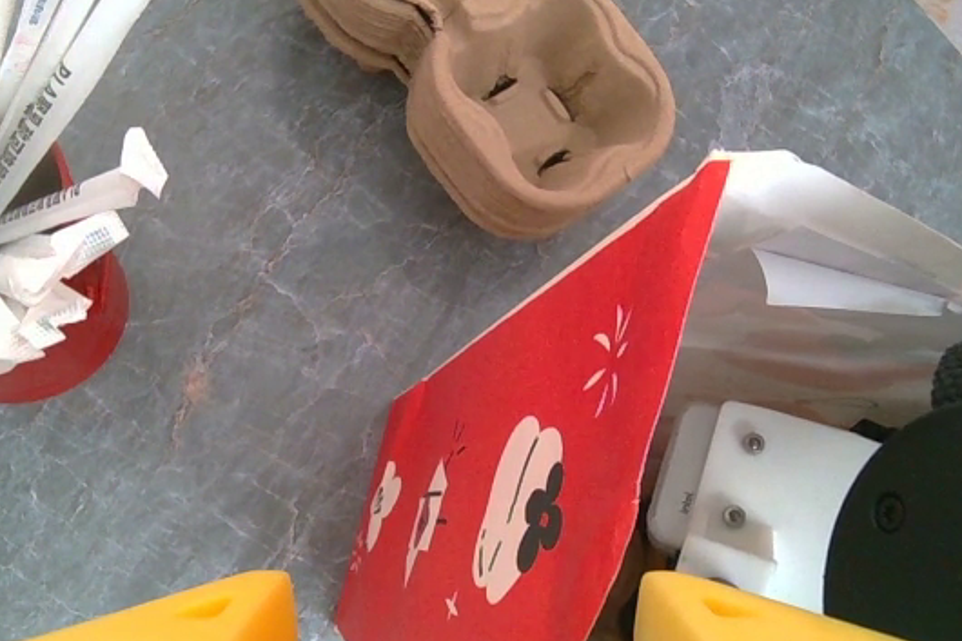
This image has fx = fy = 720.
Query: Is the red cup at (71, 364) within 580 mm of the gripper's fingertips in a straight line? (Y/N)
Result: Y
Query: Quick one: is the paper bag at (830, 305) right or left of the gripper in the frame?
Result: Right
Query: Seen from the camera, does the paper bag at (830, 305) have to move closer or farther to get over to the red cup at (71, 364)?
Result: Farther
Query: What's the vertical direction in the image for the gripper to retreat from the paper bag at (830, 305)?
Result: Down
